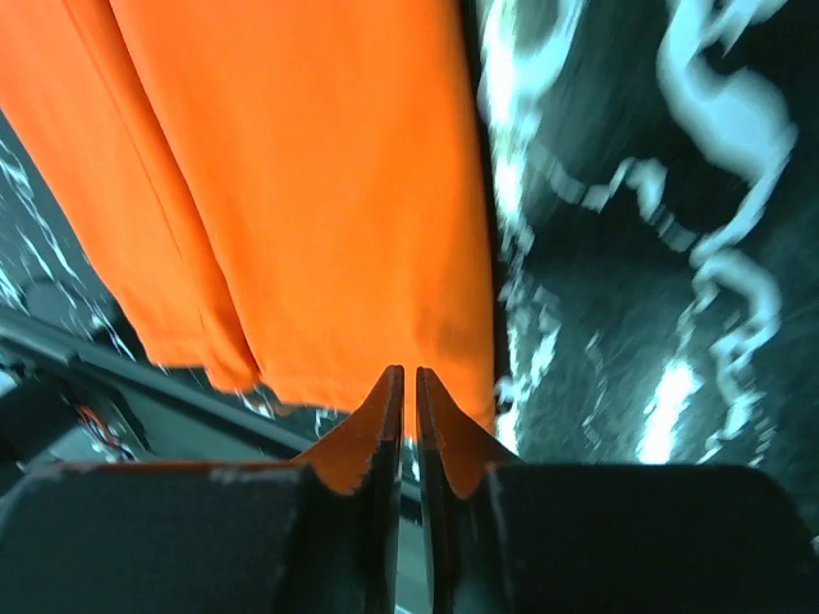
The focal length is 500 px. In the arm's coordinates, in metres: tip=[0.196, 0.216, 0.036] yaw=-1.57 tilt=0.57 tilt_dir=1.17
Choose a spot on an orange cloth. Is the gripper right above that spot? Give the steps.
Orange cloth: at (311, 122)
Going straight down, the gripper lands at: (439, 340)
Offset right in the picture ≈ -0.045 m
Offset up in the picture ≈ 0.062 m
Picture right, in the arm's axes = (cos(yaw), sin(yaw)) = (cos(-1.57), sin(-1.57)) = (0.001, -1.000)
Picture up, in the arm's axes = (-sin(yaw), cos(yaw)) = (1.000, 0.001)
Move = offset right * picture right + offset up * picture up = -0.045 * (0.001, -1.000) + 0.062 * (1.000, 0.001) = (0.062, 0.045) m
New position = tip + move = (0.196, 0.216) + (0.062, 0.045) = (0.258, 0.261) m
Length of the move = sqrt(0.062^2 + 0.045^2) = 0.077 m
Lined up (within 0.02 m)? 0.077 >= 0.02, so no
